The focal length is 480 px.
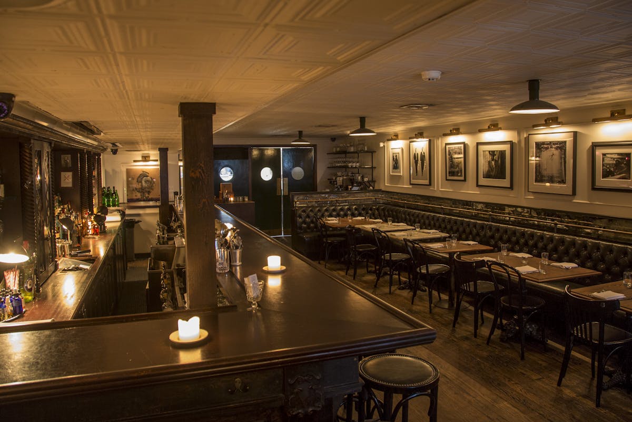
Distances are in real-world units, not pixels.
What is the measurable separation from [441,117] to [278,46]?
6.70 meters

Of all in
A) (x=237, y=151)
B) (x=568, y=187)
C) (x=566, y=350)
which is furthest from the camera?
(x=237, y=151)

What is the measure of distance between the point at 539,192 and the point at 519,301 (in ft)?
9.83

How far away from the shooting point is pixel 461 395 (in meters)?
4.09

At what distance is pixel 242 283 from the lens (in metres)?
3.25

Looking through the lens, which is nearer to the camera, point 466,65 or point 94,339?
point 94,339

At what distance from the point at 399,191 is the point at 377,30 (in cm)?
998

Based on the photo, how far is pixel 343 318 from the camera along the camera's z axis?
7.72ft

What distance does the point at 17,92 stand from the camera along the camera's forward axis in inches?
91.1

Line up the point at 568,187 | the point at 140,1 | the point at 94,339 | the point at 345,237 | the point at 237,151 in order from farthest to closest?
1. the point at 237,151
2. the point at 345,237
3. the point at 568,187
4. the point at 94,339
5. the point at 140,1

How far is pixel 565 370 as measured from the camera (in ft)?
14.1

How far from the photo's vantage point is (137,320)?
8.02 ft

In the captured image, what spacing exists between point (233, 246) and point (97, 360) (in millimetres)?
1961

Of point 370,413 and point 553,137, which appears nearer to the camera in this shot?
point 370,413

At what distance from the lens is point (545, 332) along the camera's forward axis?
215 inches

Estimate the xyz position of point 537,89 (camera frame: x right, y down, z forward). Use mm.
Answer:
(1986, -1081, 4277)

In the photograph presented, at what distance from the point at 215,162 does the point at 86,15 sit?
12260mm

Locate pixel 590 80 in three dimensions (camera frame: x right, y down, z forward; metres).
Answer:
(2.45, -1.16, 4.26)

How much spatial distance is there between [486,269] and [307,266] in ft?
11.3

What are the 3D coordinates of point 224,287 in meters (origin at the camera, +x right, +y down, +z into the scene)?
(-0.61, 0.50, 3.17)

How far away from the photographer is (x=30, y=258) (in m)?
3.82

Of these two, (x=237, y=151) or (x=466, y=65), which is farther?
(x=237, y=151)

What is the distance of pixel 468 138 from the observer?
8914mm
